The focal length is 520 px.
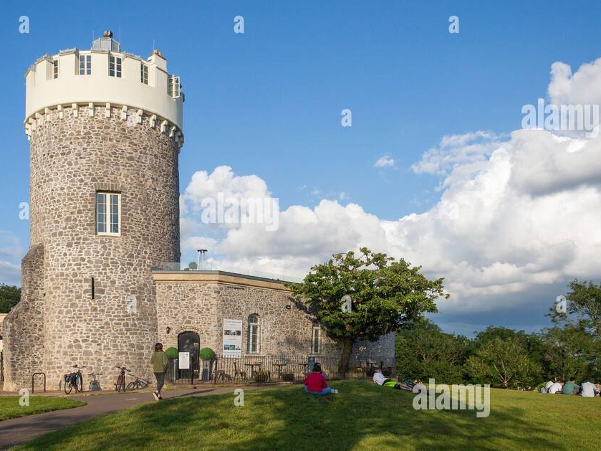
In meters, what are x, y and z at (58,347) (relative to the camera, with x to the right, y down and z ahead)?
(-9.95, 5.01, 20.10)

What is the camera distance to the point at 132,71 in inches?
872

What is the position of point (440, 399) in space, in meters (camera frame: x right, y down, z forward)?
(3.38, 4.24, 12.95)

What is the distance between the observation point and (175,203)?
24.1m

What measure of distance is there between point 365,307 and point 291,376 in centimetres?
465

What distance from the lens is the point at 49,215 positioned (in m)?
20.9

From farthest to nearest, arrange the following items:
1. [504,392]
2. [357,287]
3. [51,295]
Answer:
[357,287] > [51,295] > [504,392]

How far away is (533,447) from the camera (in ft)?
29.9

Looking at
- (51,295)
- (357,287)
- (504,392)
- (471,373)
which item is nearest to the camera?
(504,392)

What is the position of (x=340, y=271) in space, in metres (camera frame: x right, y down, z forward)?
(1.82, 2.16, 24.49)

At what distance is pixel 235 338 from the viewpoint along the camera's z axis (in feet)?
73.3

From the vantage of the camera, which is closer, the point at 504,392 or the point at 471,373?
the point at 504,392

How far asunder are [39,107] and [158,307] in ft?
33.3

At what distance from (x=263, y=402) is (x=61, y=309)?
41.0ft

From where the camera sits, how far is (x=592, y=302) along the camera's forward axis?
126 feet

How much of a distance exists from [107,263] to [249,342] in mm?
7351

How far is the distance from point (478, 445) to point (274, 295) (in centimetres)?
1662

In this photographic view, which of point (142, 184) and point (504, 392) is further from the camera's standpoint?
point (142, 184)

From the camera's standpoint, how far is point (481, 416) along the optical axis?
449 inches

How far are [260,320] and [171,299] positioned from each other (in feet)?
14.5

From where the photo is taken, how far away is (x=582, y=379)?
110ft

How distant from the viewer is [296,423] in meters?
9.82
